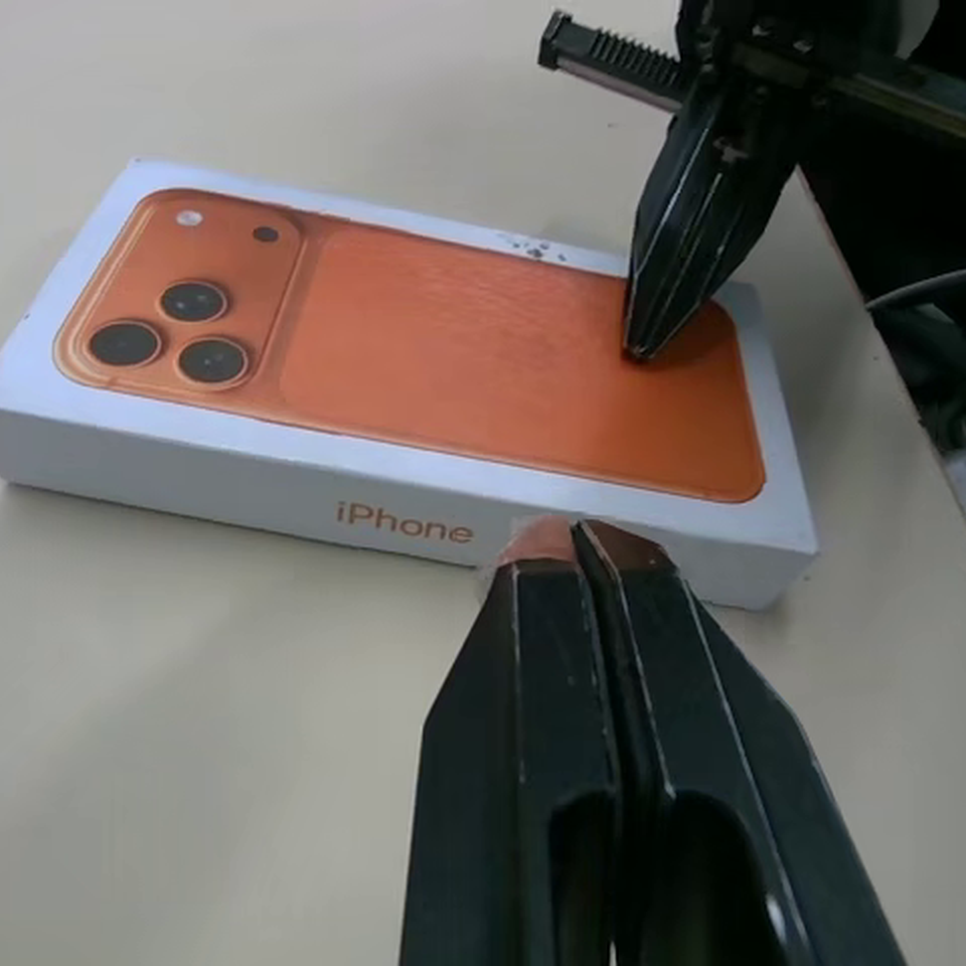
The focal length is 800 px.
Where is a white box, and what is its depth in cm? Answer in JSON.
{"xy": [248, 473], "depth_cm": 16.2}
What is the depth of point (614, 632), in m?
0.070
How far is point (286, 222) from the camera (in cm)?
20.2
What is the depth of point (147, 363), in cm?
16.7
